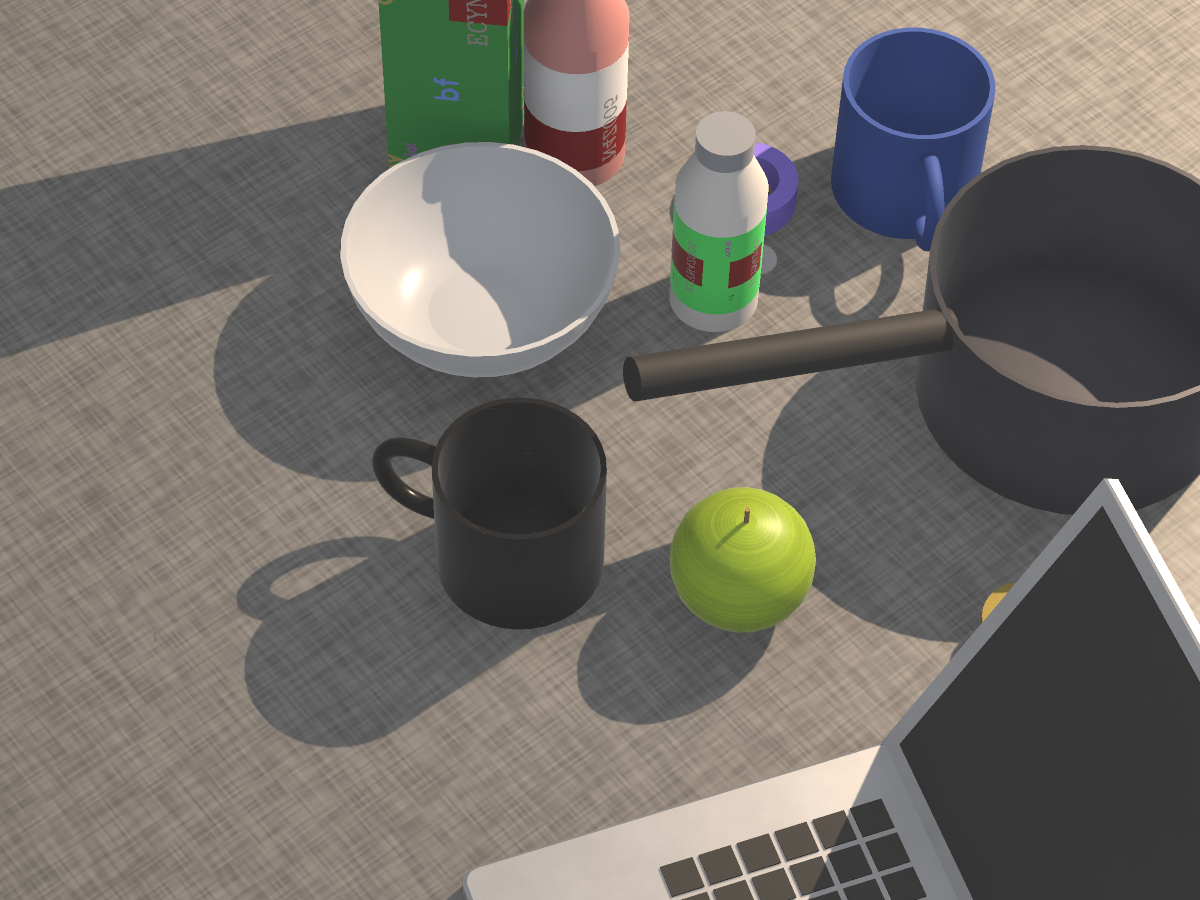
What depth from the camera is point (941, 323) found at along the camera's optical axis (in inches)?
56.70

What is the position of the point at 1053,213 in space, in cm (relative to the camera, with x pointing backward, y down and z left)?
(-154.7, -12.5, -24.0)

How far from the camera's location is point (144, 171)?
1616mm

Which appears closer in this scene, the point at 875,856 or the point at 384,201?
the point at 875,856

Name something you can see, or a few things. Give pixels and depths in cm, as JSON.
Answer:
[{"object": "pot", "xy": [1047, 310], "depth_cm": 156.3}, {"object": "bottle", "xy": [718, 226], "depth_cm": 148.6}]

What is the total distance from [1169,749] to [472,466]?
395 millimetres

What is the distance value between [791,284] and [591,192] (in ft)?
0.404

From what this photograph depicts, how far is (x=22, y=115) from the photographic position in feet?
5.378

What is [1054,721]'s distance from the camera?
1293 millimetres

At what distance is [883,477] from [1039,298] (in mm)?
147

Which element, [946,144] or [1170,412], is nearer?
[1170,412]

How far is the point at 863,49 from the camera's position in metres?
1.569

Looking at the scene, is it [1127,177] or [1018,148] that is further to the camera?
[1018,148]

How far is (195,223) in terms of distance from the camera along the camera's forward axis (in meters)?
1.595

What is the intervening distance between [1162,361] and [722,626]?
0.300 m

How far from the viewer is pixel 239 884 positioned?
1358 mm

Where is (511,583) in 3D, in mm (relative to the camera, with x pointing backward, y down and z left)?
(-1410, 64, 43)

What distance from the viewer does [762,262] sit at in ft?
5.190
